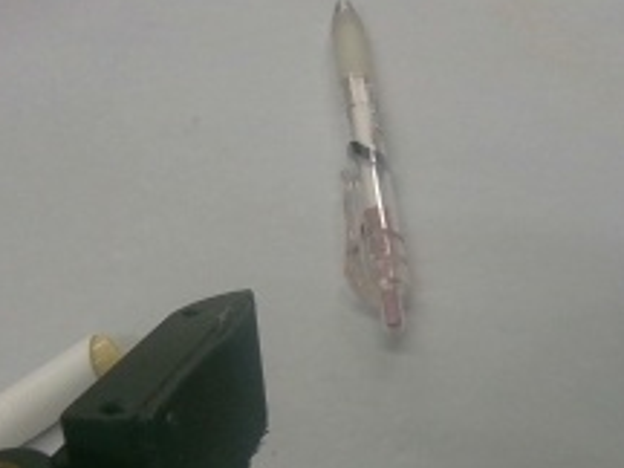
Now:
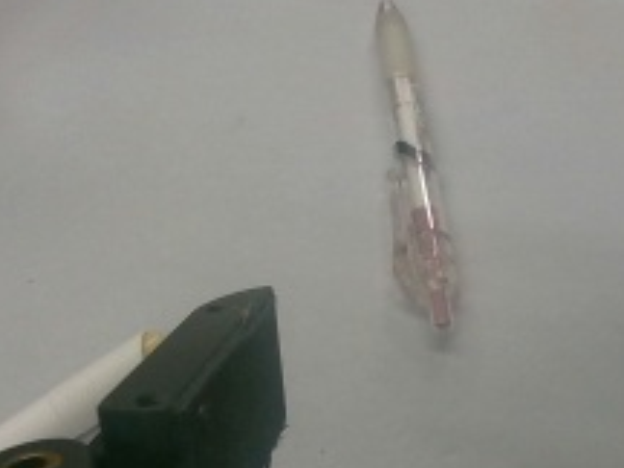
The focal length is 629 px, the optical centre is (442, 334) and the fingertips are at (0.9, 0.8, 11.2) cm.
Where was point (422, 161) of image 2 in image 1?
[375, 161]
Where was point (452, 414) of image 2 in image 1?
[404, 414]
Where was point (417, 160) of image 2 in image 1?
[370, 160]
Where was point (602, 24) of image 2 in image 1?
[560, 25]
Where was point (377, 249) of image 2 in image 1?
[329, 249]
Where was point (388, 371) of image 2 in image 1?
[339, 371]
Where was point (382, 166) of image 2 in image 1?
[336, 165]
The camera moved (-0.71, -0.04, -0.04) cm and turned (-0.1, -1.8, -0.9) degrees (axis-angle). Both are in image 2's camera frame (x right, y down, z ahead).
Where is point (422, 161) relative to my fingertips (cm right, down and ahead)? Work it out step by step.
Match in image 1: (375, 161)
Lens distortion: small
Corrected for the turn = (375, 161) rotated by (0.1, 1.8, 0.9) degrees = (398, 159)
Shift in x = 398 - 422 = -24 px
Pixels from centre = 398 - 442 = -44 px
Depth = (focal length × move right - pixels from centre × move ahead) / shift = (629 × (-0.71) - (-44) × (-0.04)) / (-24) = (-446.59 - 1.76) / (-24) = -448.35 / (-24) = 18.7 cm
Right of the camera = (x - centre x) × depth / focal length = (422 - 442) × 18.7 / 629 = -0.6 cm
Down from the camera = (y - centre y) × depth / focal length = (161 - 334) × 18.7 / 629 = -5.1 cm
From the fingertips = (right, down, depth) - fingertips = (-0.6, -5.1, 18.7) - (0.9, 0.8, 11.2) = (-1.5, -5.9, 7.5) cm
Would the fingertips close on that exact spot? no
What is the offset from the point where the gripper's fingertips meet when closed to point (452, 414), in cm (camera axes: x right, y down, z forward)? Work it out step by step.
Match in image 1: (404, 414)
Lens distortion: small
Corrected for the turn = (404, 414) rotated by (0.1, 1.8, 0.9) degrees = (423, 412)
Shift in x = 423 - 452 = -29 px
Pixels from centre = 423 - 442 = -19 px
Depth = (focal length × move right - pixels from centre × move ahead) / shift = (629 × (-0.71) - (-19) × (-0.04)) / (-29) = (-446.59 - 0.76) / (-29) = -447.35 / (-29) = 15.4 cm
Right of the camera = (x - centre x) × depth / focal length = (452 - 442) × 15.4 / 629 = 0.2 cm
Down from the camera = (y - centre y) × depth / focal length = (414 - 334) × 15.4 / 629 = 2.0 cm
From the fingertips = (right, down, depth) - fingertips = (0.2, 2.0, 15.4) - (0.9, 0.8, 11.2) = (-0.7, 1.2, 4.2) cm
Would the fingertips close on that exact spot? no
